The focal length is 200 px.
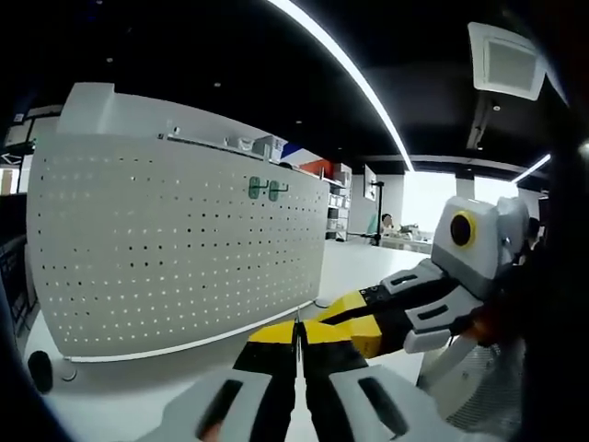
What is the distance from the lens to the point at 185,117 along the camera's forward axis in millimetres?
2170

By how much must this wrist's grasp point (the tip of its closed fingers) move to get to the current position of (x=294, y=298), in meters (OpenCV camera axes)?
(-0.003, 0.141, 0.389)

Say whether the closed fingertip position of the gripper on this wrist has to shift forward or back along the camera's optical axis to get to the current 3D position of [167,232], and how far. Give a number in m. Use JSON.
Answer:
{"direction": "forward", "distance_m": 0.131}

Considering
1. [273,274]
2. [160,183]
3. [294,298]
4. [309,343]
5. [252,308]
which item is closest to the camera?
[309,343]

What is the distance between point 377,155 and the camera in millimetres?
4537

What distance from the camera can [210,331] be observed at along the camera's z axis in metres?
0.323

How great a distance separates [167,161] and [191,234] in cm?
12.5

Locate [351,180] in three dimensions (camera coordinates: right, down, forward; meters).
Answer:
(1.600, -1.444, 5.481)

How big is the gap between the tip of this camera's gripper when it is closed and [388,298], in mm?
73

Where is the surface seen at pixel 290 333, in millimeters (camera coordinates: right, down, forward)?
(-3, 53, 89)

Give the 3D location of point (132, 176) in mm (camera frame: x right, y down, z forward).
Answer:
(-237, -76, 200)

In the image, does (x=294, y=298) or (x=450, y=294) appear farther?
(x=294, y=298)

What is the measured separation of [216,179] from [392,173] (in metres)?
5.953

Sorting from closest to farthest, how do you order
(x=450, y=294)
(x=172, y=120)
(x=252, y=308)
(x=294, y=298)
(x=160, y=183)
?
(x=450, y=294), (x=160, y=183), (x=252, y=308), (x=294, y=298), (x=172, y=120)

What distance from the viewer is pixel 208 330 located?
0.320 m

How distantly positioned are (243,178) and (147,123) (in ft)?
8.870

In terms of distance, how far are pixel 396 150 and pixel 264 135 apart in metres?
3.165

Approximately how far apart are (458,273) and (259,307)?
15.81 inches

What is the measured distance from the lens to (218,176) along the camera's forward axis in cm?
31.0

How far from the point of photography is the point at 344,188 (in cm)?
477.8

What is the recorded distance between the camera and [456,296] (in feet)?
0.332

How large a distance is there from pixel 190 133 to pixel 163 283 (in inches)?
111.93

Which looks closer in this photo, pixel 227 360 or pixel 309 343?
pixel 309 343

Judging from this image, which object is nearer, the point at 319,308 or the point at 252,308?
the point at 252,308

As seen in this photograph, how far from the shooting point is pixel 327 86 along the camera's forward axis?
7.263 ft

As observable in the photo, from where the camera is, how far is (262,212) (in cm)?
39.5

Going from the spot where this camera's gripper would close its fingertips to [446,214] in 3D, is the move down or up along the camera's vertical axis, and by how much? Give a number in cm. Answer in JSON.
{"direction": "up", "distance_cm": 6.2}
